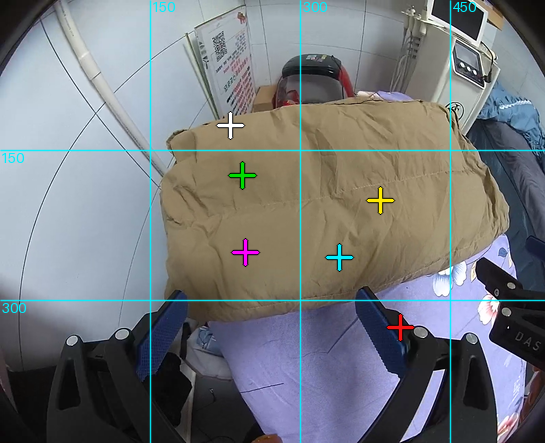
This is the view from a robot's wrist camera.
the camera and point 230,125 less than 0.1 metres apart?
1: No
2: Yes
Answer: 1
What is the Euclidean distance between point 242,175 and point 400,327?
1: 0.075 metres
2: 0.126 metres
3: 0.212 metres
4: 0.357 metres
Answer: 3
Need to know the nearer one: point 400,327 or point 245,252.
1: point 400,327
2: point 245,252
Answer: 1
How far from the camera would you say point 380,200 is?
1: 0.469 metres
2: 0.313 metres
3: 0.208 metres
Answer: 3
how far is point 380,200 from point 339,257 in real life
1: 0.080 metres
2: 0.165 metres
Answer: 1
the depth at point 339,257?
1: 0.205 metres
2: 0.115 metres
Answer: 1
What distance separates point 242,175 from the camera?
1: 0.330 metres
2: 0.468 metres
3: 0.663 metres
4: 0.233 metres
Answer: 4
